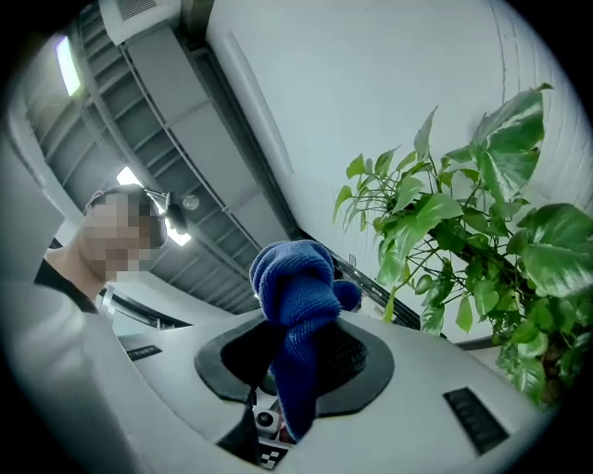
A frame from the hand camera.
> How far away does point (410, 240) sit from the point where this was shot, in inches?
The depth is 12.1 inches.
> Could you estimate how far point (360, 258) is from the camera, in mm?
That's 1802 millimeters.
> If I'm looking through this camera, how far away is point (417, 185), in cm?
Looks like 28.5 centimeters.
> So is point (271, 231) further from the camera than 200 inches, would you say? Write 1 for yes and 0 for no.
0
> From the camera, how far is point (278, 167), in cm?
Close to 189.3 centimeters.
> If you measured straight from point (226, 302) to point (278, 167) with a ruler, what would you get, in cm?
roughly 319.1 centimeters
